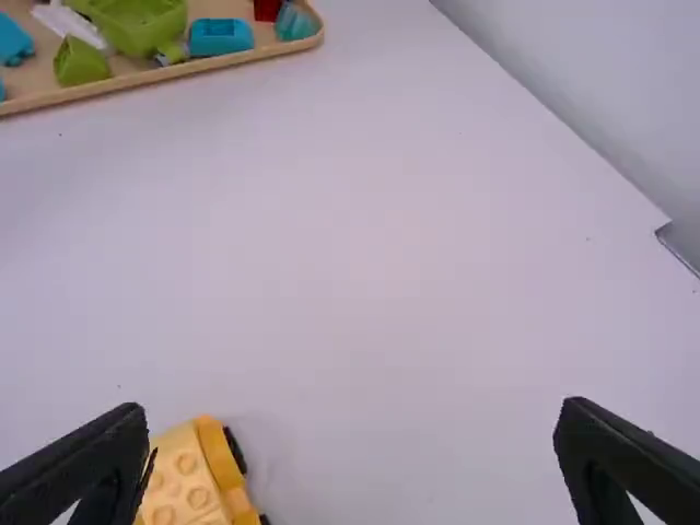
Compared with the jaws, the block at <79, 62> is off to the left.
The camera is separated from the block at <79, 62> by 35.8 cm.
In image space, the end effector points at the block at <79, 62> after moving up.
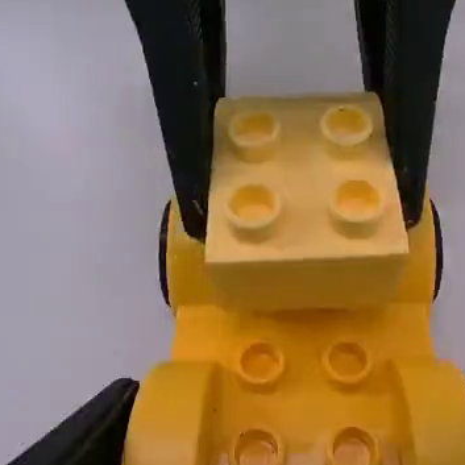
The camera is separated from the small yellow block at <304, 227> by 8.8 cm.
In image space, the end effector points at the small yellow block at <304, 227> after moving up.
